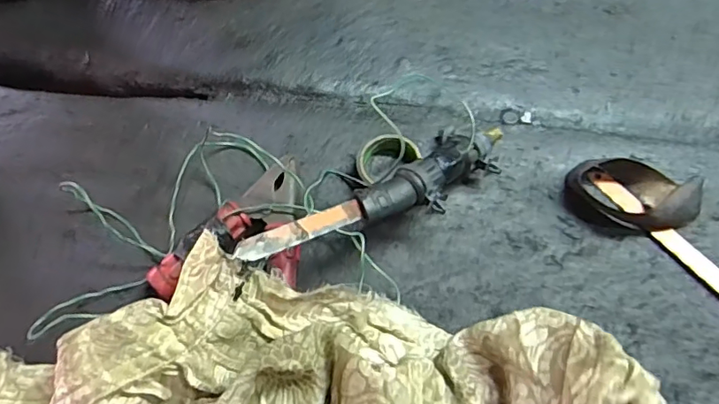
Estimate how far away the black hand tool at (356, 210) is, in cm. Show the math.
Edge pixels: (242, 262), (501, 133)
Actual size across the view ~ 16.5 cm
Size in pixels = sqrt((501 - 242)**2 + (262 - 133)**2) = 289 px
Focal length ~ 530 px
Depth = focal length * actual size / size in pixels = 530 * 16.5 / 289 = 30.3 cm
